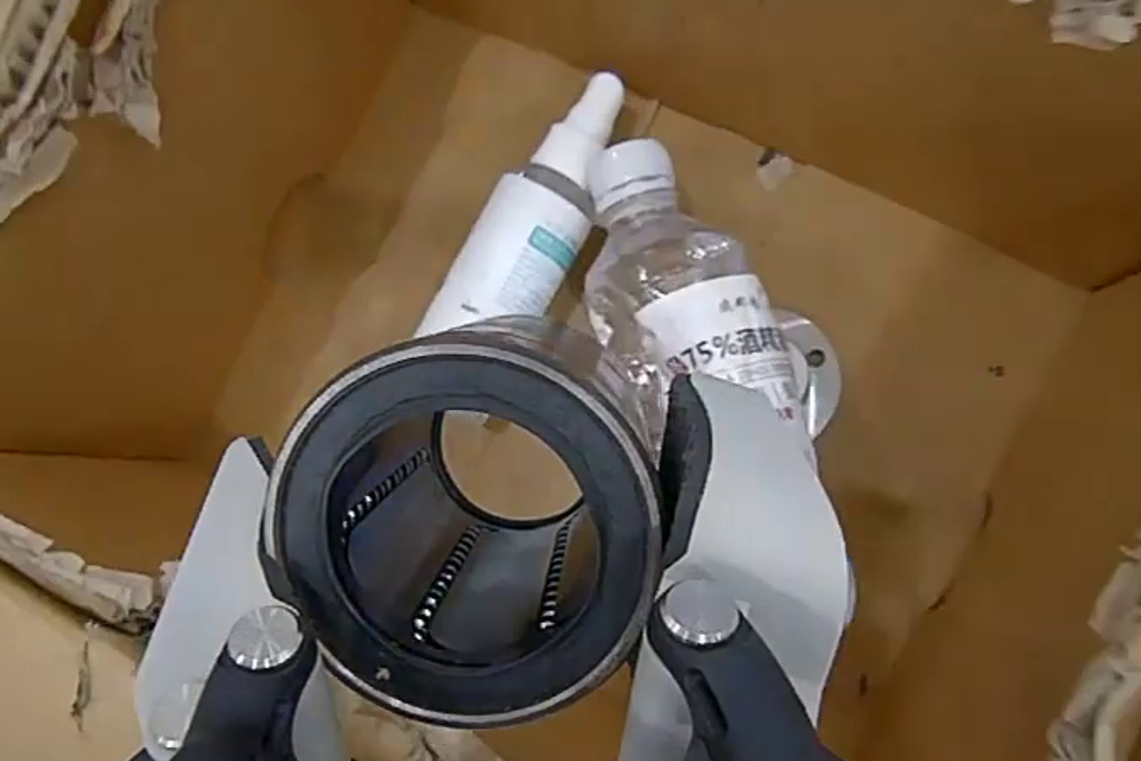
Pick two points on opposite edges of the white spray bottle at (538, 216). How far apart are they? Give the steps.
Real size: about 3.7 cm
Endpoints: (493, 191), (585, 243)
Size in pixels = sqrt((585 - 493)^2 + (243 - 191)^2) = 106 px
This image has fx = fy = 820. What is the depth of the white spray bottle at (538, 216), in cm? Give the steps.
Depth = focal length * real size / size in pixels = 820 * 3.7 / 106 = 28.6 cm
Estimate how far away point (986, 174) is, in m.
0.254
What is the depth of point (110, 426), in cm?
27.9
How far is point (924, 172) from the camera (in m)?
0.274
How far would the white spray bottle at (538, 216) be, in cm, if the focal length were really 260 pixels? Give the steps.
Depth = focal length * real size / size in pixels = 260 * 3.7 / 106 = 9.1 cm
